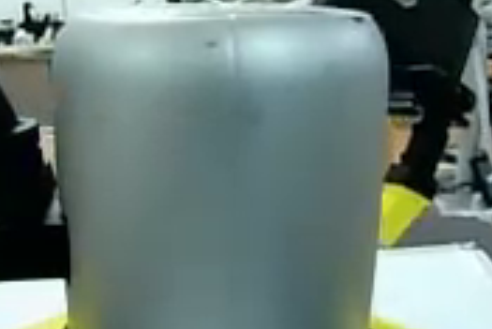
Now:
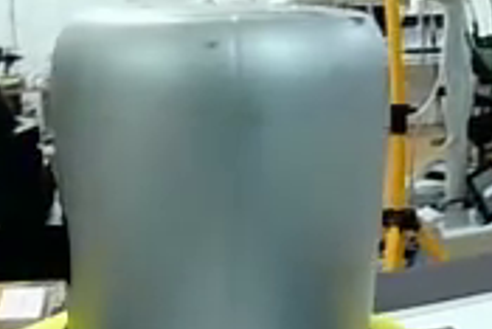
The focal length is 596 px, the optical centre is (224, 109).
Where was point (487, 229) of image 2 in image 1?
[488, 213]
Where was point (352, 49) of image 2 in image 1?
moved
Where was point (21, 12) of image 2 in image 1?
out of view
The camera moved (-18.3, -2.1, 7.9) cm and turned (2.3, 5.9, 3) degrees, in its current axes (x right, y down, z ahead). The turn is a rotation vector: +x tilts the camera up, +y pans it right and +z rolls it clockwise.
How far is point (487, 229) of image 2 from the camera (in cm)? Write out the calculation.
Match in image 1: (488, 213)
Lens distortion: too large to triangulate
Depth ≈ 198.6 cm
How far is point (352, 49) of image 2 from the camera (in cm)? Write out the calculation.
Match in image 1: it moved, so can't triangulate
Depth ≈ 8.2 cm
